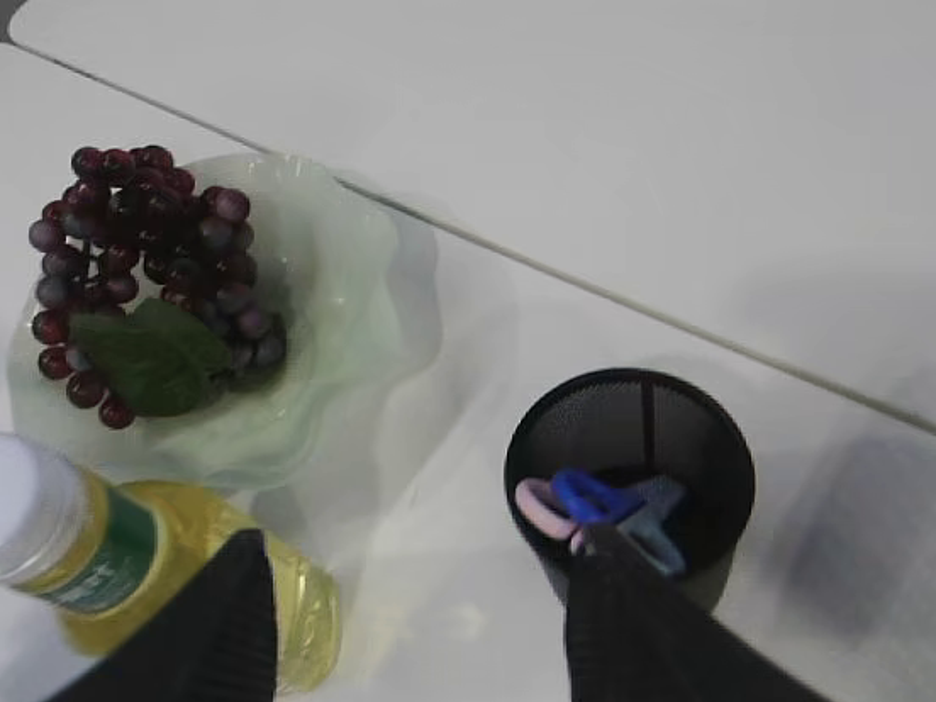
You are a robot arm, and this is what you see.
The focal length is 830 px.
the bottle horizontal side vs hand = Left
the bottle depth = 21.9 centimetres
